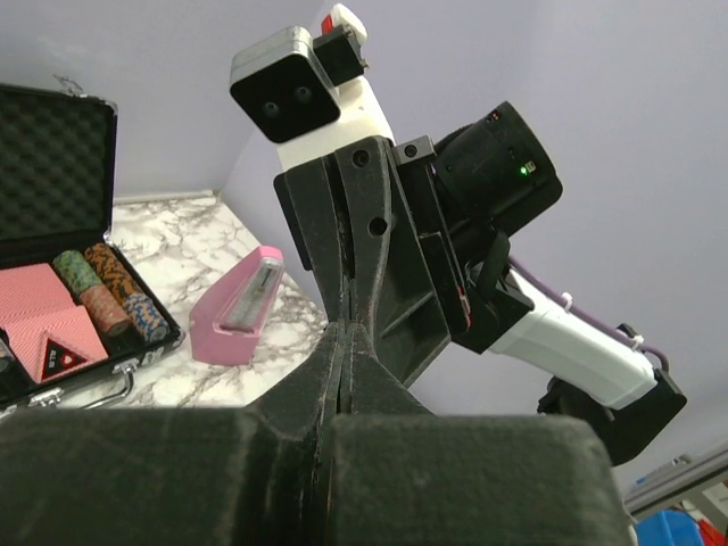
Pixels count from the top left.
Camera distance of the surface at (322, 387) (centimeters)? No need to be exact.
9 cm
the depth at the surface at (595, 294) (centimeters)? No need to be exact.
74 cm
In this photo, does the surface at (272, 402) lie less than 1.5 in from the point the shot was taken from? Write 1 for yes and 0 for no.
0
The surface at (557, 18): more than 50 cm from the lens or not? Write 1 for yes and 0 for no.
1
